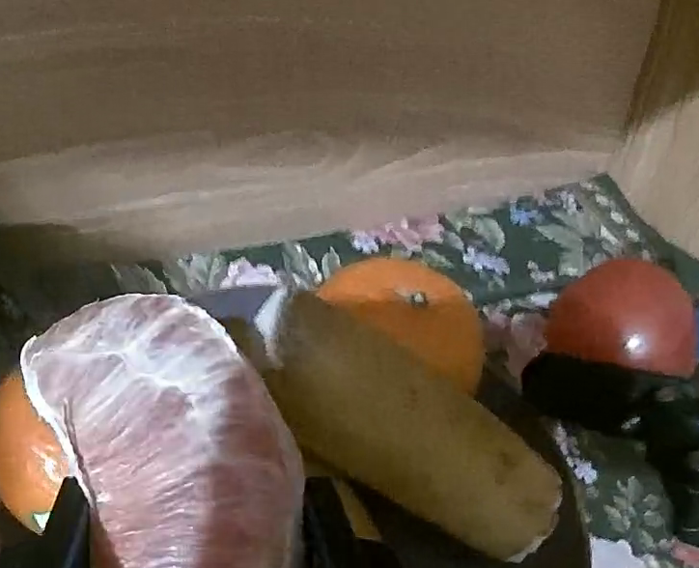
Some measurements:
How far does the spot at pixel 450,457 lie from the point of view of this shot?
148 millimetres
I'm trying to tell which is farther from the camera, the spot at pixel 520,169 or the spot at pixel 499,317.
the spot at pixel 520,169
Need depth of the spot at pixel 622,29 from the camera.
356 millimetres
